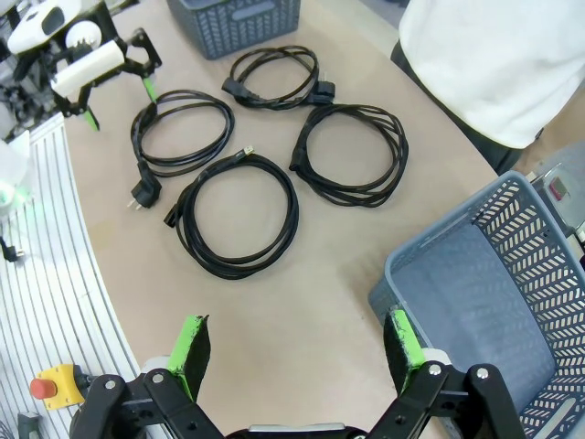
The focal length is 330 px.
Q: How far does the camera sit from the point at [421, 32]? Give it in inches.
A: Maybe 18.5 inches.
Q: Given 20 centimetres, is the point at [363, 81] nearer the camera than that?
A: no
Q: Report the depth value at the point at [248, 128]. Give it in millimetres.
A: About 493 millimetres.
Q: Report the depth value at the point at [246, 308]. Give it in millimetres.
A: 396 millimetres.
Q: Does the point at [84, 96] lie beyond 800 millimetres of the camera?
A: no
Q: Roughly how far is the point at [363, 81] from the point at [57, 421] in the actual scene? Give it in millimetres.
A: Best guess: 851 millimetres.
